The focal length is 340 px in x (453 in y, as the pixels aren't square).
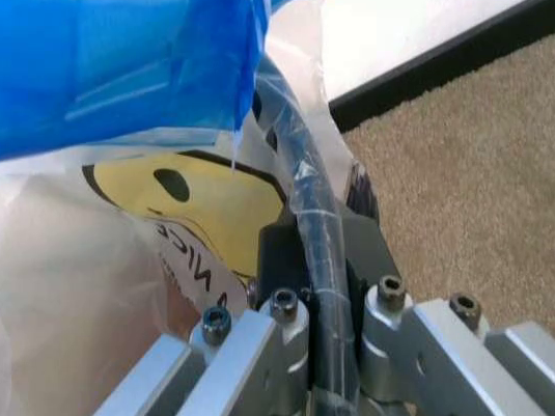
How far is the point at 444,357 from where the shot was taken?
0.070 m

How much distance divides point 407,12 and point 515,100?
0.533 ft

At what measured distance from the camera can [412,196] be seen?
1.404 feet

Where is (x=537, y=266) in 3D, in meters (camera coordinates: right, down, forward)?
(0.265, 0.044, 0.341)

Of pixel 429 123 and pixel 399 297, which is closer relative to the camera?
pixel 399 297

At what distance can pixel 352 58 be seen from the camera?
0.433 m

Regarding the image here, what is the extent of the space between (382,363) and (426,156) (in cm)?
39.8

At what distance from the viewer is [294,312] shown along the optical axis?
0.296 feet

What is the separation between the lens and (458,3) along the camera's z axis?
0.402m

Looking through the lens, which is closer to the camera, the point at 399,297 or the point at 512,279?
the point at 399,297

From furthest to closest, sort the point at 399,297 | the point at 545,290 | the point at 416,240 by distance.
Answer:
the point at 416,240
the point at 545,290
the point at 399,297

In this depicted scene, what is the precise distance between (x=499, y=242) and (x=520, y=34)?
21.8 cm

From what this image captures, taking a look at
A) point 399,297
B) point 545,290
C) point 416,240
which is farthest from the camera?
point 416,240

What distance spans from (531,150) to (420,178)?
121 millimetres

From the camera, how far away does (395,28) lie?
0.412 m

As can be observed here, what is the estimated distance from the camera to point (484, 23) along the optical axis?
1.384 ft

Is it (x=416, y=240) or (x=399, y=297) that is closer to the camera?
(x=399, y=297)

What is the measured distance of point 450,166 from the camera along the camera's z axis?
0.422 m

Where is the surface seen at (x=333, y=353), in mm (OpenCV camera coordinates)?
(15, 30, 92)

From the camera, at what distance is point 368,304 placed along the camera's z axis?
0.300 ft

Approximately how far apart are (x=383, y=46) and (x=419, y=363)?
40.4cm

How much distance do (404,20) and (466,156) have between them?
5.81 inches

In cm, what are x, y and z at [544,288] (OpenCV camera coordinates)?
(26.4, 6.0, 33.1)
